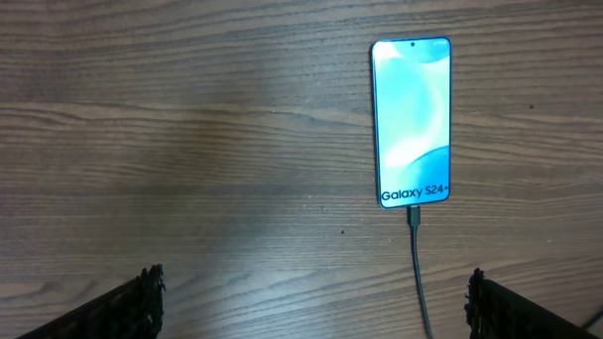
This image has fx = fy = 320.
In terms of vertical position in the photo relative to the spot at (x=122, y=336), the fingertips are further up.
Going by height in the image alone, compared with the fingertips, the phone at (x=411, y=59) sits higher.
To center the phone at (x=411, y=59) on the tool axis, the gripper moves 3.3in right and 1.6in up.
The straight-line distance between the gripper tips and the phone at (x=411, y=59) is 10.1in.
